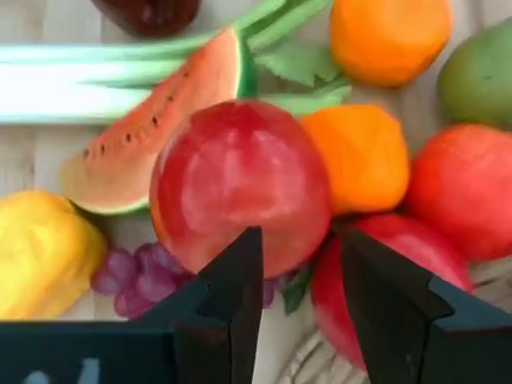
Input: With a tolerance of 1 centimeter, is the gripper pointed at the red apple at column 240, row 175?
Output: no
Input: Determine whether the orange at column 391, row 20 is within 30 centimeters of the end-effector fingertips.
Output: yes
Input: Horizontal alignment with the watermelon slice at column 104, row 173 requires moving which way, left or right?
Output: left
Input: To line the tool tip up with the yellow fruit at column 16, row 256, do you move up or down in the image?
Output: down
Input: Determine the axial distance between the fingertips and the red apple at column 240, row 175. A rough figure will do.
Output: 4 centimeters
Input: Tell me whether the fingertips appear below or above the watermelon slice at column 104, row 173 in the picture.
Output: below
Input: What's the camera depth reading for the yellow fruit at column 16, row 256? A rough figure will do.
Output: 19 centimeters
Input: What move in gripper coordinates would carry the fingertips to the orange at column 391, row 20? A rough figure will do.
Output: 6 centimeters right, 6 centimeters up, 14 centimeters forward
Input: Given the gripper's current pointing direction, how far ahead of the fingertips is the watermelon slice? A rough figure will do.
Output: 12 centimeters
